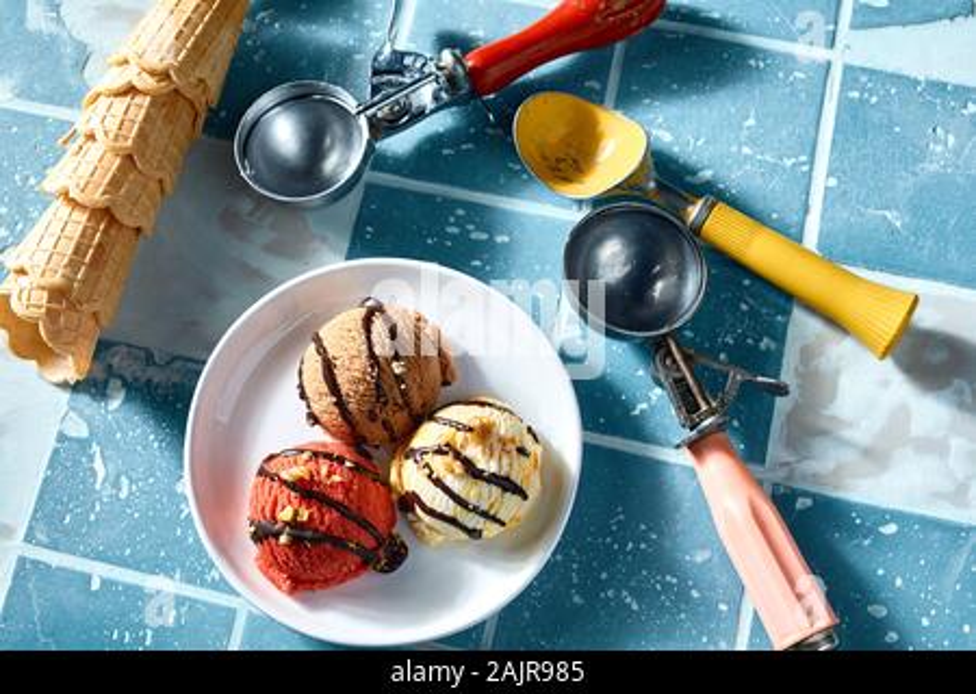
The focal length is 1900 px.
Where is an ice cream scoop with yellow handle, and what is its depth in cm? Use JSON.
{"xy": [627, 165], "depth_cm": 84.9}
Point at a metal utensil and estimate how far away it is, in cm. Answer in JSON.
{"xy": [656, 311], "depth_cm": 84.4}
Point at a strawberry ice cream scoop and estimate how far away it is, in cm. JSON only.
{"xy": [322, 517], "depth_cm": 77.5}
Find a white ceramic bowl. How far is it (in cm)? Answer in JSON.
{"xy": [276, 419], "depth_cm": 83.1}
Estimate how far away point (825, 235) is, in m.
0.861
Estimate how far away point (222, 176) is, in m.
0.878
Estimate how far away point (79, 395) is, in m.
0.858
